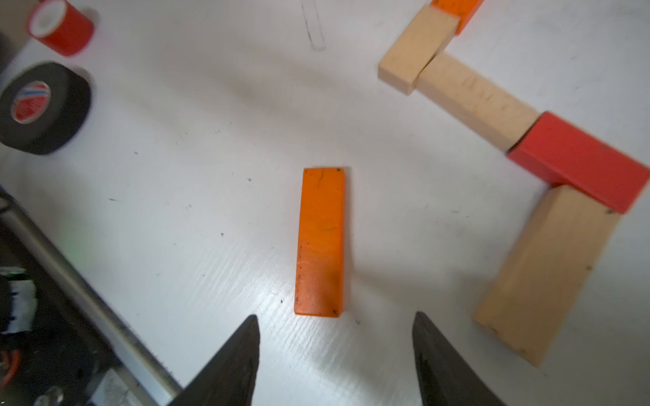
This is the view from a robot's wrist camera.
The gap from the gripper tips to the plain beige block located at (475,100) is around 15.8 cm.
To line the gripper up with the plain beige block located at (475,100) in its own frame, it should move 9.5 cm to the right and 7.5 cm up.
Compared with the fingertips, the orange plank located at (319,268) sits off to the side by 0.7 cm to the left.
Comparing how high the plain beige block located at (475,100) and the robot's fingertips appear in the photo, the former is higher.
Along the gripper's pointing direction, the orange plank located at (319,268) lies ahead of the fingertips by 4.5 cm.
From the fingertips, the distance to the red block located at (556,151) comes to 16.1 cm.
